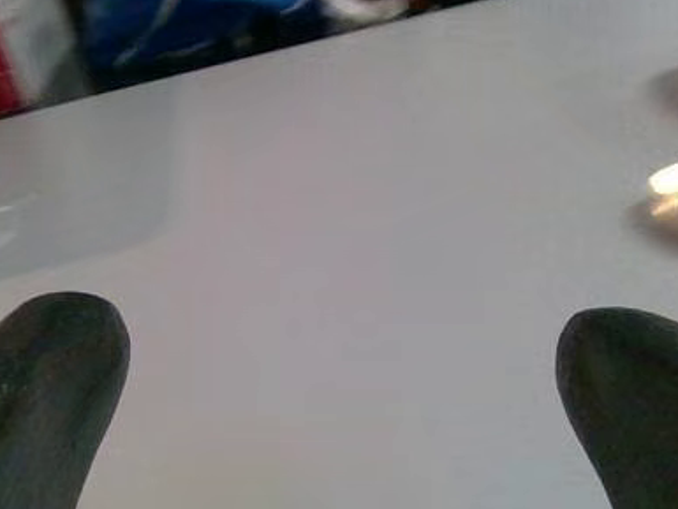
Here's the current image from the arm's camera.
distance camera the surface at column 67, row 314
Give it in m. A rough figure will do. 0.09 metres
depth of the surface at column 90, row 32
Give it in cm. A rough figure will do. 85 centimetres
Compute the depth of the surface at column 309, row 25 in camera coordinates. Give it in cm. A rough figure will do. 84 centimetres
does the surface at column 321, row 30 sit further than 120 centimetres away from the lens No
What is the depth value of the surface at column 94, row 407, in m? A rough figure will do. 0.09 metres
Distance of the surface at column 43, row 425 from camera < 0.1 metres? Yes
